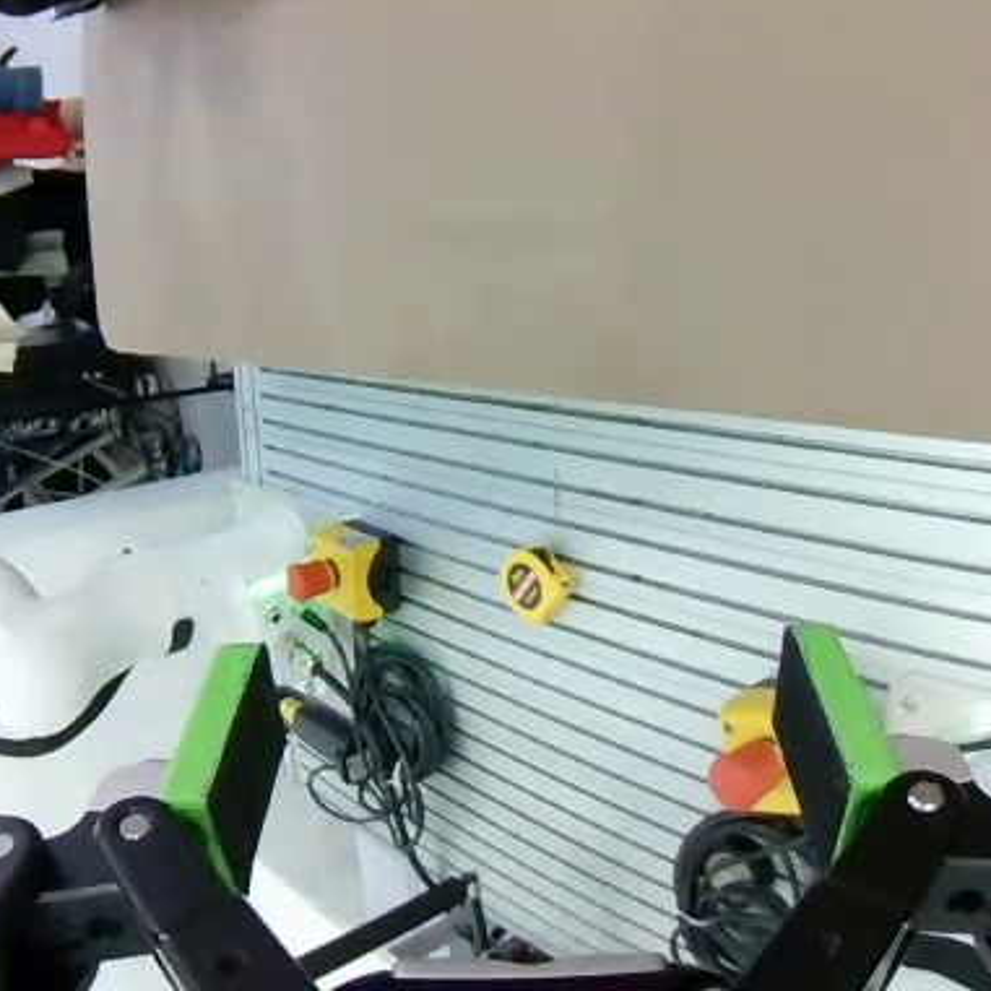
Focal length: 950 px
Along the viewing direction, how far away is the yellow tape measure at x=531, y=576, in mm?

~753 mm

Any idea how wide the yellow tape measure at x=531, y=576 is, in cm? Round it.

~6 cm

